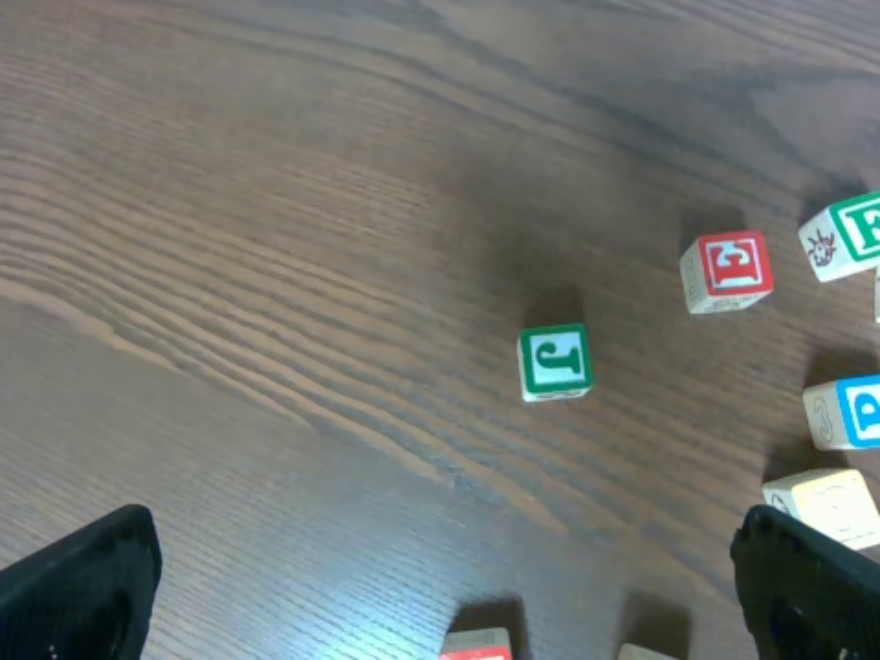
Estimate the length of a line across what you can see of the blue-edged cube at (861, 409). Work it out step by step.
True size ~ 3.0 cm
Edges: (857, 377), (867, 448)
Size in pixels = sqrt((867 - 857)**2 + (448 - 377)**2) = 72 px
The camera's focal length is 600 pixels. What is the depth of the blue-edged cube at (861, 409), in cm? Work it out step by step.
Depth = focal length * true size / size in pixels = 600 * 3.0 / 72 = 25.0 cm
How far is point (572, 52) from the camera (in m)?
0.338
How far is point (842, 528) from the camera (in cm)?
24.3
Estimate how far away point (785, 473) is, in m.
0.278
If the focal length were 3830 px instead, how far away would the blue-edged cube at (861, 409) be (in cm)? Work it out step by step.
Depth = focal length * true size / size in pixels = 3830 * 3.0 / 72 = 159.6 cm
